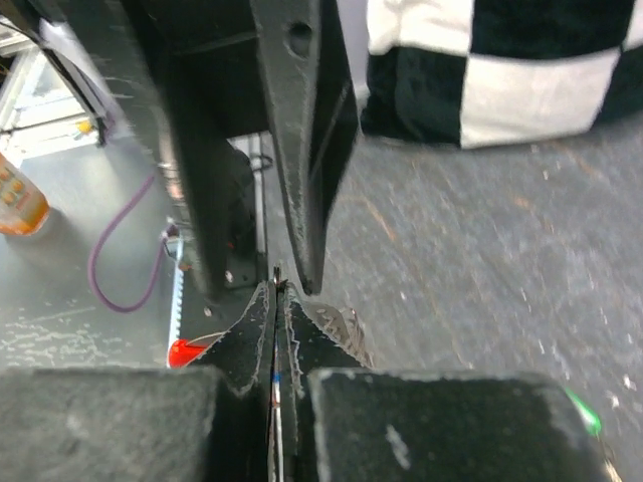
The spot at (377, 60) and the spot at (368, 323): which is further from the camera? The spot at (377, 60).
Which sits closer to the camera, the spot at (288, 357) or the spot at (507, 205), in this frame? The spot at (288, 357).
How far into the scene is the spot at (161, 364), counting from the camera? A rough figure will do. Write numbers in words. Fifty-one centimetres.
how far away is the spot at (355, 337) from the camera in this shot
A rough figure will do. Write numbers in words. Fifty centimetres.
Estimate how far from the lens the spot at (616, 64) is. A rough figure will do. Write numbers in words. Fifty-two centimetres.
